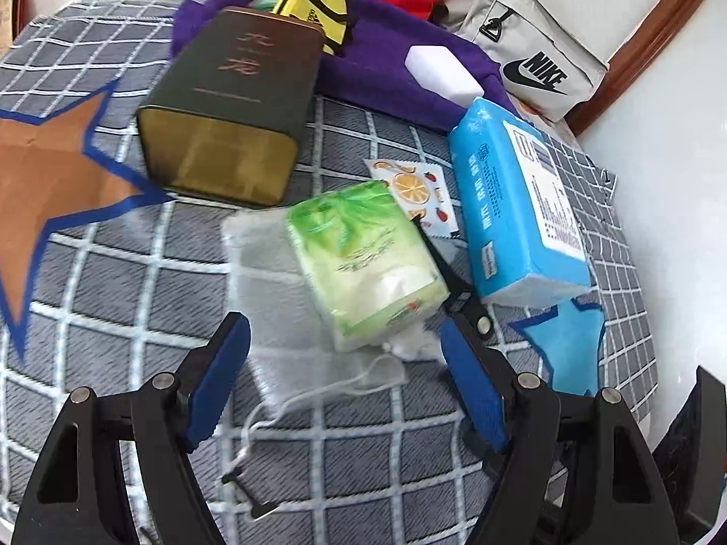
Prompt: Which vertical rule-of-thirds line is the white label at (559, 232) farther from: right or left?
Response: left

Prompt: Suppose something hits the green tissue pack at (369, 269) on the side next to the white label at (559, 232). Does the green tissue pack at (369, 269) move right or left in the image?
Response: left

